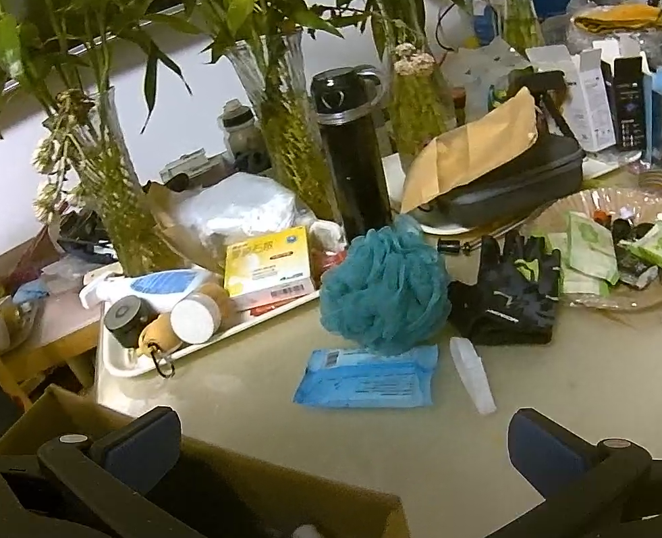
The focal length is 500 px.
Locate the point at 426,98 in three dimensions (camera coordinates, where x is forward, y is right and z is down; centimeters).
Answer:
(73.8, 14.6, -26.3)

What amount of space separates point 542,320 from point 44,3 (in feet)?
2.124

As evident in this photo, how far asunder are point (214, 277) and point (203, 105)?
65.6 cm

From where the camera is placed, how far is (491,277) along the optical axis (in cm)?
52.3

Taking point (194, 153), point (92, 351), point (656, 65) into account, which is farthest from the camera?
point (194, 153)

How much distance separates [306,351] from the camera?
52.9 cm

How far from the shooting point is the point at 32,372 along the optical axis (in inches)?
33.82

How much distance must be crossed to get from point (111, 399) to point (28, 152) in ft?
2.650

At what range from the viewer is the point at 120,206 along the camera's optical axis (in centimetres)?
65.2

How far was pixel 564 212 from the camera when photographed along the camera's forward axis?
1.902 ft

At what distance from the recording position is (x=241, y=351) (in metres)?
0.557

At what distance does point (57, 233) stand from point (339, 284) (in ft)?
2.818

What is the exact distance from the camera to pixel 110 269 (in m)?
0.770

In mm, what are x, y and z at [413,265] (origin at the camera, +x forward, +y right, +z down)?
(443, 72, -3)

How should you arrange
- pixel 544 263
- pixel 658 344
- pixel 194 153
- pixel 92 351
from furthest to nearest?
pixel 194 153 > pixel 92 351 > pixel 544 263 > pixel 658 344

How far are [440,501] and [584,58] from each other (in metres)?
0.653

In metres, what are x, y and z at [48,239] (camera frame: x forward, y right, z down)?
(1.048, -0.659, -0.075)

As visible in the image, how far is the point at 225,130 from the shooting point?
3.380 ft

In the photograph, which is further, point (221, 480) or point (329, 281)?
point (329, 281)

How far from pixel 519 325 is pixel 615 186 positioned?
325 millimetres

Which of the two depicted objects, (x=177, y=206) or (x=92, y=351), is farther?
(x=92, y=351)

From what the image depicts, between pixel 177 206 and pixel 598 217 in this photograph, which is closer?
pixel 598 217

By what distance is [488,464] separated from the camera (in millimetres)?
364
